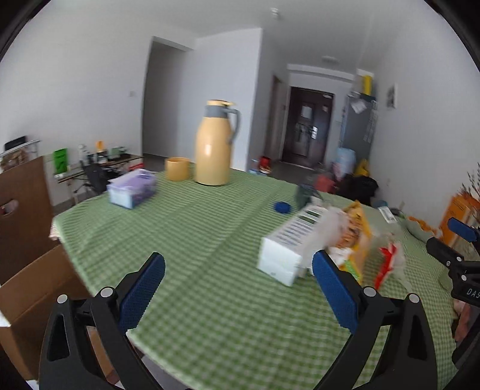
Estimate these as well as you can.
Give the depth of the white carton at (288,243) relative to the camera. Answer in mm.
299 mm
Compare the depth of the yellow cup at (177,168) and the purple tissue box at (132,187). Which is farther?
the yellow cup
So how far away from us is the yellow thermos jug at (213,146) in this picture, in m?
0.613 m
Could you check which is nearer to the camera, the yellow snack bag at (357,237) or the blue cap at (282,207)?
the yellow snack bag
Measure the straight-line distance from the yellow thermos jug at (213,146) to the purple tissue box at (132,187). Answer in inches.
11.8 in
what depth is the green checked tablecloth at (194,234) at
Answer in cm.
42.3 cm
